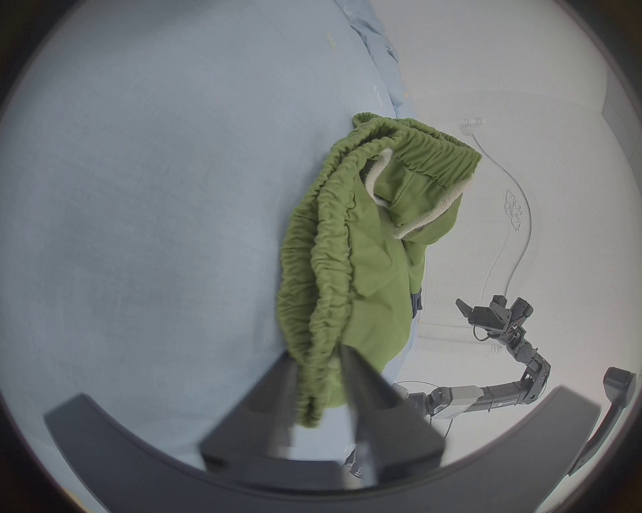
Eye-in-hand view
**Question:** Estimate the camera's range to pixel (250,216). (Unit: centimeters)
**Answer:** About 7.1 cm.

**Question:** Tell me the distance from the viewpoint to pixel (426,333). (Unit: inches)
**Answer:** About 29.6 in.

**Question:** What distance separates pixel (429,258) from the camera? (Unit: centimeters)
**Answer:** About 81.9 cm.

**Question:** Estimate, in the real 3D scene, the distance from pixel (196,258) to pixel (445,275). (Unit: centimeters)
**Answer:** About 97.6 cm.

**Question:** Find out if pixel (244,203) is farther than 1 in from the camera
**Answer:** Yes.

